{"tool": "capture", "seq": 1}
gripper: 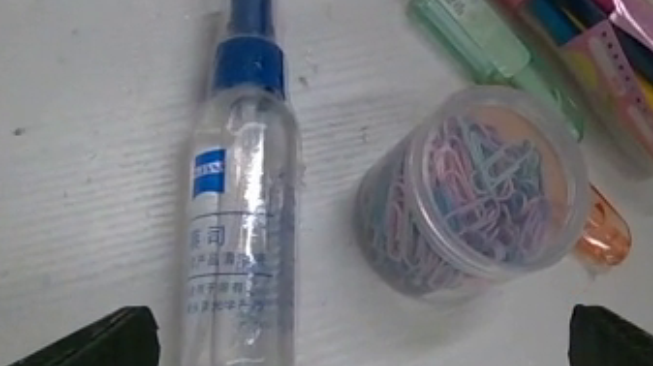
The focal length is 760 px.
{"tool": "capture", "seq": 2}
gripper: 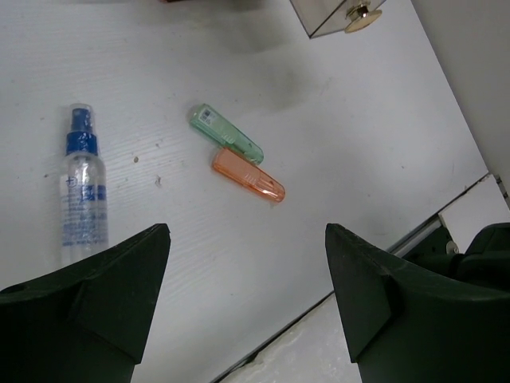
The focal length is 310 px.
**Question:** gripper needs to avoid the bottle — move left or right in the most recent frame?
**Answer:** right

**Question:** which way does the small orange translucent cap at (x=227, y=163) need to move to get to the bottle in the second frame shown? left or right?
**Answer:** left

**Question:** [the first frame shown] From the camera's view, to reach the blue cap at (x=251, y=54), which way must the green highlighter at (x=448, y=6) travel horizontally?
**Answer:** left

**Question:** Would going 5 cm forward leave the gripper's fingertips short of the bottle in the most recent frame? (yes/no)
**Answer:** Yes

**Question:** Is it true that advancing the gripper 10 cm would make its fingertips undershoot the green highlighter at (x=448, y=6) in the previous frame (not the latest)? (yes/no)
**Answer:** Yes

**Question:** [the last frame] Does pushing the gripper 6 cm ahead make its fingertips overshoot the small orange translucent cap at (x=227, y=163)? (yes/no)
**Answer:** No

